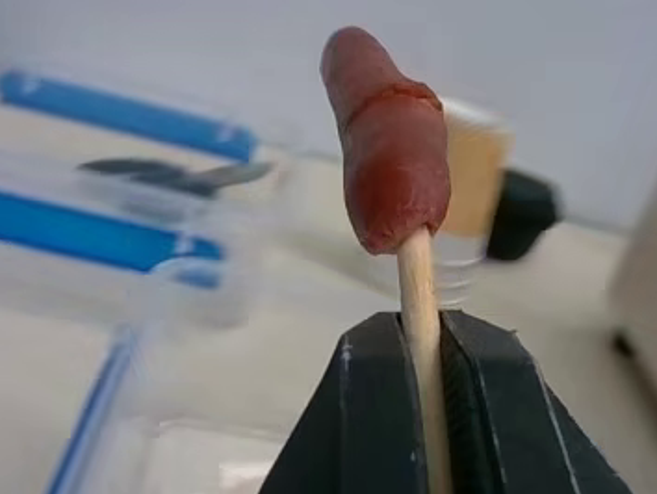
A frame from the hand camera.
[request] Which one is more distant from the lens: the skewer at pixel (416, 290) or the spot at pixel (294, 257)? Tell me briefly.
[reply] The spot at pixel (294, 257) is further.
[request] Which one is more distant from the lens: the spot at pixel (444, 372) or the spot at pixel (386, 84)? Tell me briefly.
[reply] The spot at pixel (386, 84) is further.
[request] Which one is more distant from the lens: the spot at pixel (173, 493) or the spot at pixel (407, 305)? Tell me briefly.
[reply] The spot at pixel (173, 493) is further.
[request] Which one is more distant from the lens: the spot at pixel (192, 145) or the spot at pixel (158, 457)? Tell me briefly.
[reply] The spot at pixel (192, 145) is further.
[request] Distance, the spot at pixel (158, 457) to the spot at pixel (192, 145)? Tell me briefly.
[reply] About 27.3 cm, straight-line.
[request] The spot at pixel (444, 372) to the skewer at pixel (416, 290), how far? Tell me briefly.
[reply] 1.4 cm
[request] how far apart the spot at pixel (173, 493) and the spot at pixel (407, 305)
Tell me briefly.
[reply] It's about 15.6 cm.
